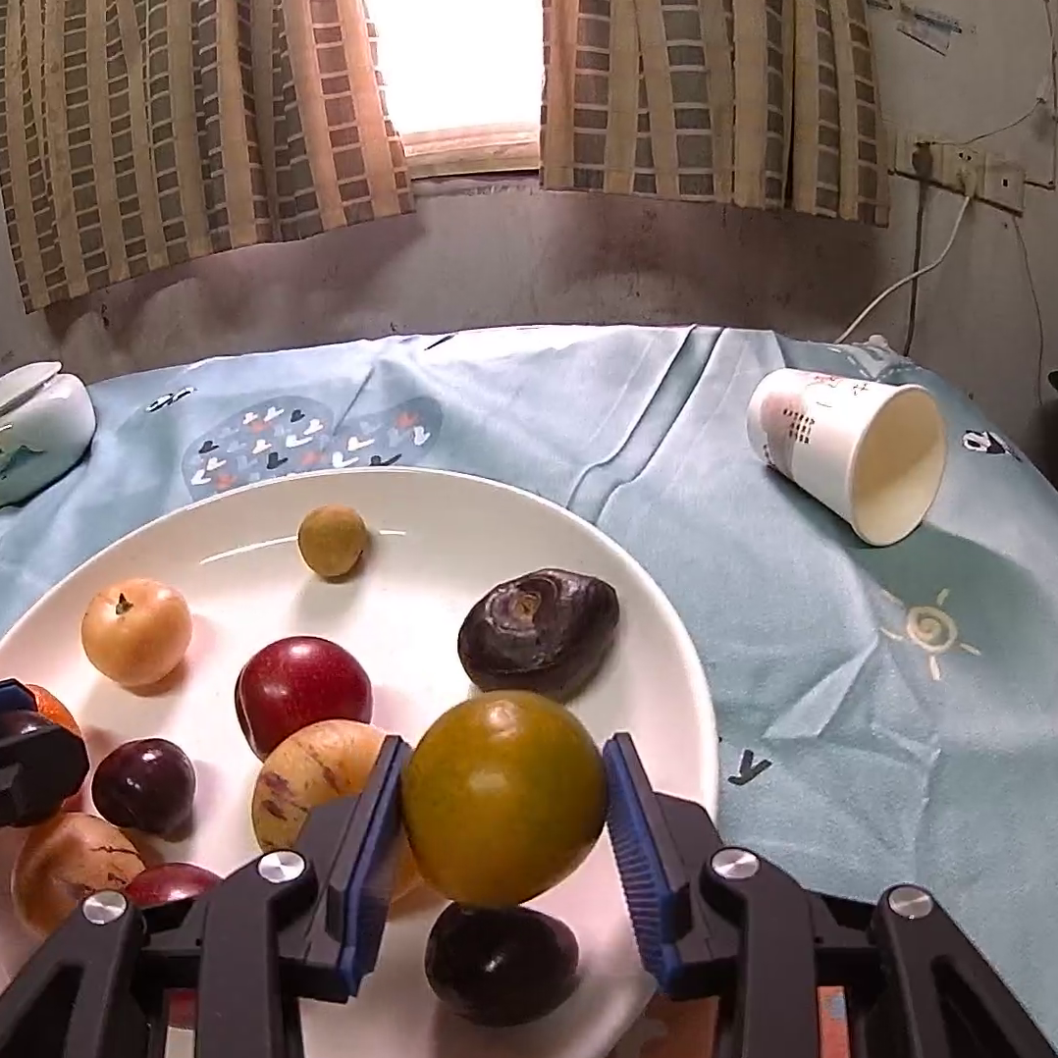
Planning a pinch grasp on the yellow-green round fruit seen at column 502, row 783: how wide is it?
3.7 cm
I want to know how far the paper cup seen at column 862, row 447 is from the camera.
20.0 cm
